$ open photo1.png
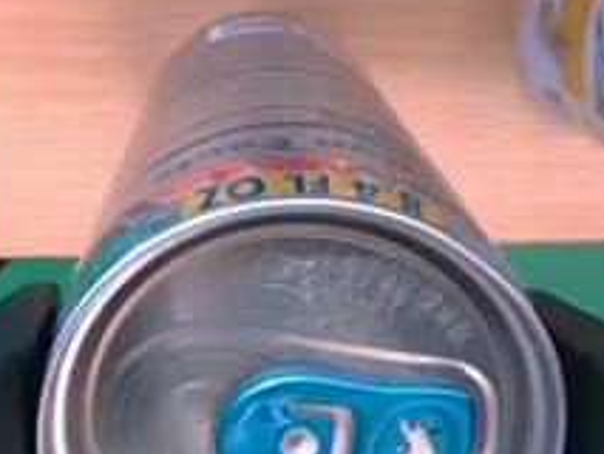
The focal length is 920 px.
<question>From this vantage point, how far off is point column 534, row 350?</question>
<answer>Somewhere near 9 cm.</answer>
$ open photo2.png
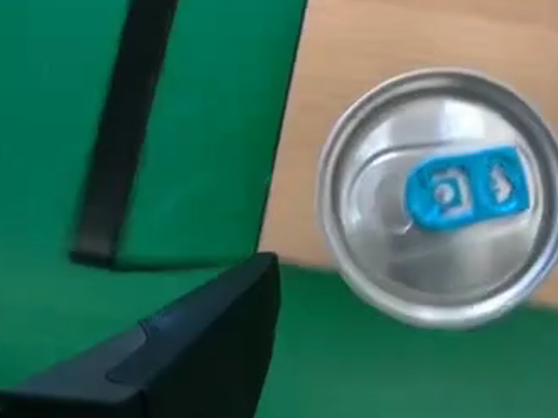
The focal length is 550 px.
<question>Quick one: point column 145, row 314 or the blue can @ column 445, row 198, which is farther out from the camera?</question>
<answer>point column 145, row 314</answer>
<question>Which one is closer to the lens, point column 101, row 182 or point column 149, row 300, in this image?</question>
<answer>Point column 101, row 182, it seems.</answer>
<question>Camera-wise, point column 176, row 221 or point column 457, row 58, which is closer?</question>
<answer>Point column 457, row 58.</answer>
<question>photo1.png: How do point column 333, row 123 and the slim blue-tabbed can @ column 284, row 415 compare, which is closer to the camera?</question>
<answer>It's the slim blue-tabbed can @ column 284, row 415.</answer>
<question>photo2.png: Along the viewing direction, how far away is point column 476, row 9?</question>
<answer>It's roughly 24 cm from the lens.</answer>
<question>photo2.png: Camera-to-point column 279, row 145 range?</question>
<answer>About 26 cm from the camera.</answer>
